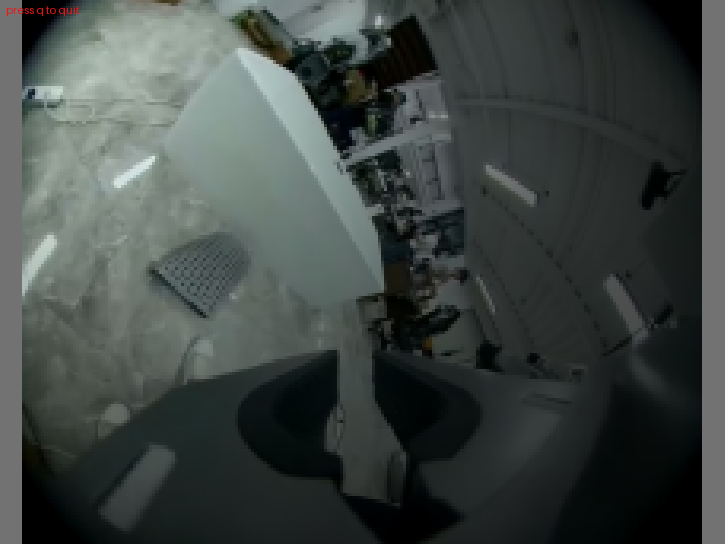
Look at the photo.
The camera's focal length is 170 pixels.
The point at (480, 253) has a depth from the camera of 13.2 feet.
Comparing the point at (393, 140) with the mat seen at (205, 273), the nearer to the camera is the mat seen at (205, 273).
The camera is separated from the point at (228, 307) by 2.2 feet.
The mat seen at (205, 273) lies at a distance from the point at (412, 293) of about 6.9 feet.
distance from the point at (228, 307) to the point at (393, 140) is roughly 11.8 feet
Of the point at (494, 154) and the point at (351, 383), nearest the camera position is the point at (351, 383).
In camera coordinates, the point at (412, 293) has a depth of 7.1 feet.
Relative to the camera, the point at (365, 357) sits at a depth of 6.4 feet.
